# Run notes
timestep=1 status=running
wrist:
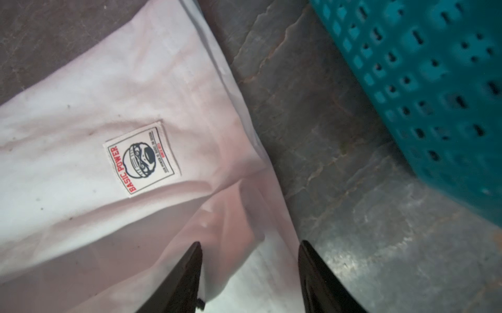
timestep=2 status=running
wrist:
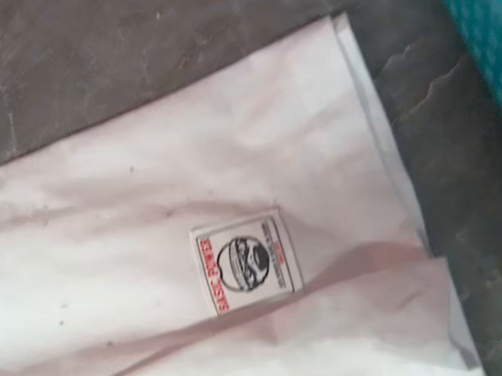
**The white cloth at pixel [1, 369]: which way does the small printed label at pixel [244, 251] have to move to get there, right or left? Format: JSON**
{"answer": "left"}

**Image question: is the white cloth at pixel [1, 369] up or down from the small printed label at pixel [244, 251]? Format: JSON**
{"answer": "down"}

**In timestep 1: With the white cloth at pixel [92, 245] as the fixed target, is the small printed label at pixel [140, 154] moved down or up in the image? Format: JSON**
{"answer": "down"}

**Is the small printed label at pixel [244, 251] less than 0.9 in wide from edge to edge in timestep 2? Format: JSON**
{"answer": false}

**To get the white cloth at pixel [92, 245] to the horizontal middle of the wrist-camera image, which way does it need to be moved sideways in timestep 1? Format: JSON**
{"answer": "right"}

